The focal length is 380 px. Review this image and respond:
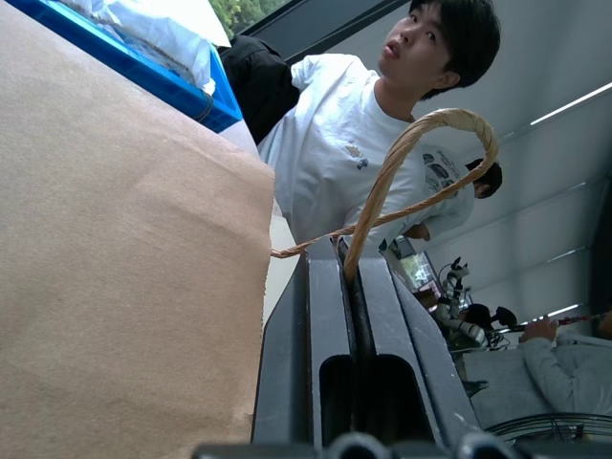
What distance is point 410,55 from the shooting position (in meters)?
0.777

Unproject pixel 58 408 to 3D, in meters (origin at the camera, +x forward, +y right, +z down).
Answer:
(0.112, -0.075, 0.054)

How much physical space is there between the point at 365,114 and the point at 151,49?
0.574m

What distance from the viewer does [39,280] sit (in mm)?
123

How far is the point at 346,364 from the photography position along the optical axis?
0.061 meters

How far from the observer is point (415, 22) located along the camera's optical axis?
0.763 m

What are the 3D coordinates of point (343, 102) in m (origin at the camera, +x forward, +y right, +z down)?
(0.871, 0.087, -0.293)

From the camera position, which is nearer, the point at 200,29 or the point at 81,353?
the point at 81,353

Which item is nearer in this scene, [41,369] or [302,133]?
[41,369]

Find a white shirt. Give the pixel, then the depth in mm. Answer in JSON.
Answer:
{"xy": [353, 143], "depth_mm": 853}

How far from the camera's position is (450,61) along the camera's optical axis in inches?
29.99

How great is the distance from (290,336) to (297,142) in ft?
2.729

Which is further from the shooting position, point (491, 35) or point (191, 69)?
point (491, 35)

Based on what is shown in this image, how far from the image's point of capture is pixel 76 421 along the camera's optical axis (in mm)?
113

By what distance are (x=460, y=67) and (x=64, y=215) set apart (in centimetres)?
81.5

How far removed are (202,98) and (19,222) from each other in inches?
13.62

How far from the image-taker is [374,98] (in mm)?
858

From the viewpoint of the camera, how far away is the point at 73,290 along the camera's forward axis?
12.8cm
